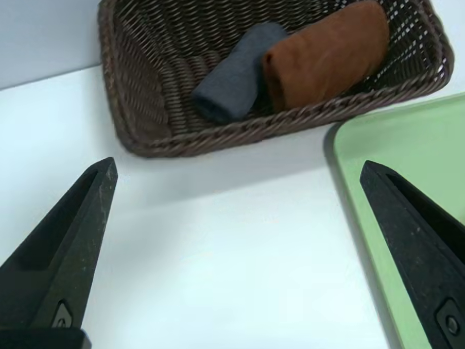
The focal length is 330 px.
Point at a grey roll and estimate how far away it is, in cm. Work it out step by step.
Pixel: (233, 87)
Edge pixels: (206, 118), (285, 31)
Span in the image = √((285 − 206)² + (118 − 31)²) = 118 px
Real span ≈ 12.5 cm
Depth = focal length × real span ÷ span in the image = 330 × 12.5 ÷ 118 = 35.0 cm
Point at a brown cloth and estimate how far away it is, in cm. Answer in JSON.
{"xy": [326, 56], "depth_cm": 30.5}
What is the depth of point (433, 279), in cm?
8.2
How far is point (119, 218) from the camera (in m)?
0.372
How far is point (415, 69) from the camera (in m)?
0.301
